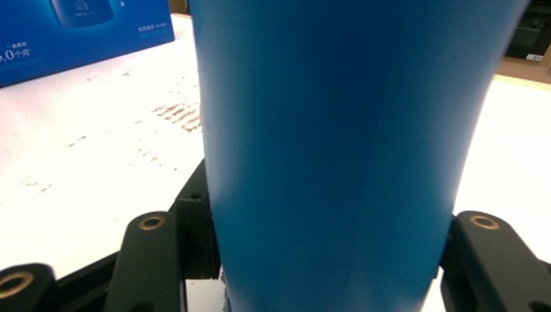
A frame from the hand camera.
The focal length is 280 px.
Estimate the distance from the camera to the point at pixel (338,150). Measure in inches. about 1.8 inches
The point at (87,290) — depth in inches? about 2.6 inches
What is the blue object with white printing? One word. Box
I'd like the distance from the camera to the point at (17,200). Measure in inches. about 8.6 inches
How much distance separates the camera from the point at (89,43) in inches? about 17.2 inches
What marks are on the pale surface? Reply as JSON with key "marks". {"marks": "scattered dark scuffs and smudges"}
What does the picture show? A smooth blue cup-like object is seen close up between black gripper jaws, above a pale, marked surface with a blue printed box in the background.
